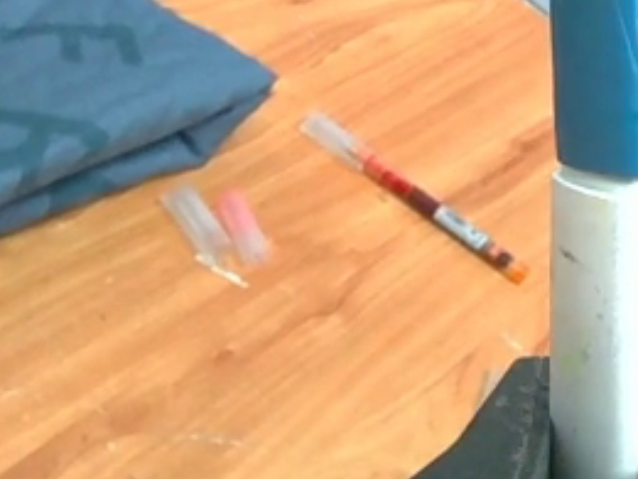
Comparing the spot at column 376, row 89 with the spot at column 79, row 197, the object at greater depth is the spot at column 376, row 89.
Between the spot at column 582, row 84 and the spot at column 379, row 210, the one lying at greater depth is the spot at column 379, row 210.
The distance of the spot at column 52, row 384 from the spot at column 79, row 197 is about 0.092 metres.
The actual distance between the spot at column 376, row 89 and the spot at column 582, row 84 is close to 0.546 metres.
The picture puts the spot at column 599, row 143 at a depth of 0.096 metres.
